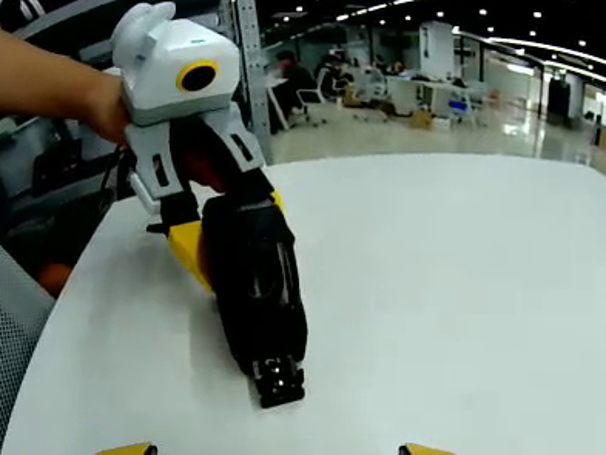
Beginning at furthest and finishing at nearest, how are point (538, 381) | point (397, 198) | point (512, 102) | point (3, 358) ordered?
point (512, 102) > point (397, 198) > point (3, 358) > point (538, 381)

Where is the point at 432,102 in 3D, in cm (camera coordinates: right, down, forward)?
(181.8, -181.7, 414.1)

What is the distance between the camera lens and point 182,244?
20.7 centimetres

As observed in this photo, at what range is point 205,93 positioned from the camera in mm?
211

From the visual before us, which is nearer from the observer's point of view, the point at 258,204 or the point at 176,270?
the point at 258,204

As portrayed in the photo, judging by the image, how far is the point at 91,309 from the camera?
0.240 meters

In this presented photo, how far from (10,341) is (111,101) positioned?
9.11 inches

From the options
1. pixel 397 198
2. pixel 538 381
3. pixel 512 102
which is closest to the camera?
pixel 538 381

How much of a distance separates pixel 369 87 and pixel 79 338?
5176mm

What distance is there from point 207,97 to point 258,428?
21.7 centimetres

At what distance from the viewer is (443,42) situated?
4488 millimetres

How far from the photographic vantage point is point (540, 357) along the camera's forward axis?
165mm

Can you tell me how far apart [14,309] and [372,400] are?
0.313 m

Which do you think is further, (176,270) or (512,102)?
(512,102)

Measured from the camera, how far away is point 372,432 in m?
0.139

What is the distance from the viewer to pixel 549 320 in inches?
7.59

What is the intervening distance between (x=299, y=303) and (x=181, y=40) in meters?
0.180

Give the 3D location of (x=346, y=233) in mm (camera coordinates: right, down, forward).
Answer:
(43, 6, 324)

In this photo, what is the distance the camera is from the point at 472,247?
0.289 m

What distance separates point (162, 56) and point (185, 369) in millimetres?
199

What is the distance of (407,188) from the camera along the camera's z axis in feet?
1.385

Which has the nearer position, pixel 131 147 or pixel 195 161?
pixel 131 147

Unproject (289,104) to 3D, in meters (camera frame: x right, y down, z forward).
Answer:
(-0.173, -1.772, 4.435)
